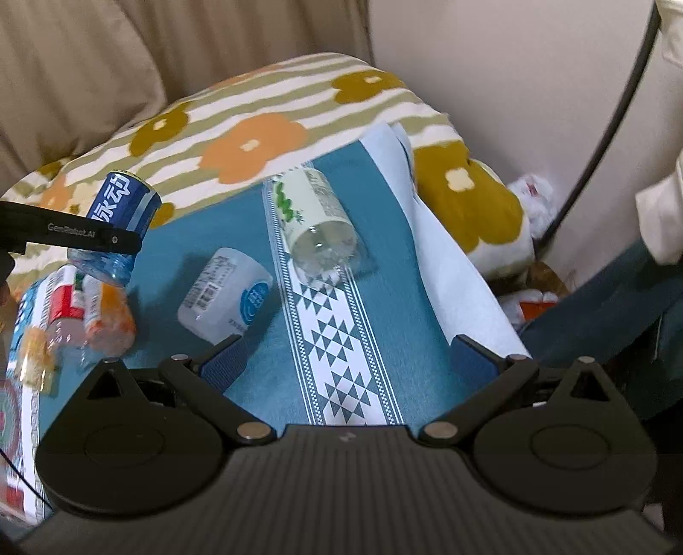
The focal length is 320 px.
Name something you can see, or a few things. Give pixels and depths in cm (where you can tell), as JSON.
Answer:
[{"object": "white paper sheet", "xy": [444, 256], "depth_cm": 23.2}, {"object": "green-labelled clear cup", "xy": [318, 218]}, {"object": "white-labelled cup", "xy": [226, 295], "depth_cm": 23.6}]

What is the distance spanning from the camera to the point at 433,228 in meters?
0.24

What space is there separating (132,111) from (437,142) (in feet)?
4.08

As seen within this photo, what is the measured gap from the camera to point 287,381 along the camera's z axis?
24.7cm

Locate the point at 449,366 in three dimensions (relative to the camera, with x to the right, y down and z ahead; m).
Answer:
(0.081, 0.080, 0.234)

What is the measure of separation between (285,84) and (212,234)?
79.0 cm

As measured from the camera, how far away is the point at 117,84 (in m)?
0.88

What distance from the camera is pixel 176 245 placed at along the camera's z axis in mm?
348

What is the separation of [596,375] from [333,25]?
4.865 feet

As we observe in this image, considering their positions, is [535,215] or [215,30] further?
[215,30]

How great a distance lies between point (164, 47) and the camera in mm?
915

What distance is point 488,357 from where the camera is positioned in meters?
0.10

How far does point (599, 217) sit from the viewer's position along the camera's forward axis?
0.50 m

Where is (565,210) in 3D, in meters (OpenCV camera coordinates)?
(0.346, -0.085, 0.412)

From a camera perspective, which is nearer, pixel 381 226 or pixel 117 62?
pixel 381 226

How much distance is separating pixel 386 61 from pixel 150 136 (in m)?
0.93

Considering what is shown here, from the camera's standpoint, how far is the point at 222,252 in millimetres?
256

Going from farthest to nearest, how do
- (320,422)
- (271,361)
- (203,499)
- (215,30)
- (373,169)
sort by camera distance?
(215,30), (373,169), (271,361), (320,422), (203,499)
